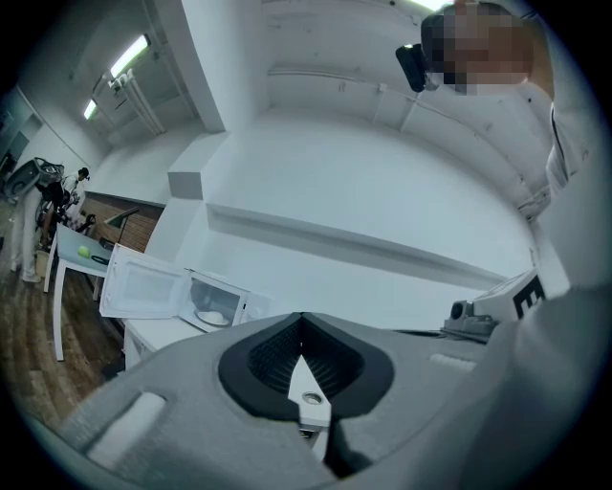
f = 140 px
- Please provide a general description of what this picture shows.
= The picture shows a wide-angle view of an indoor room in which a gripper holds a pointed metal tool, with an open white appliance, a table and several people in the surroundings.
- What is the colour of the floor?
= The floor is brown.
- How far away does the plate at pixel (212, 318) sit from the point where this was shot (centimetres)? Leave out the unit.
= 56.3
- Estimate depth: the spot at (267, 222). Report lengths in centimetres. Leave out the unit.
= 104.7
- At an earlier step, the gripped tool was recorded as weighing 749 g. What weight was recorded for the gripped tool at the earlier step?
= The recorded weight was 749 g.
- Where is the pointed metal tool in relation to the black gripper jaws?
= Between the gripper jaws
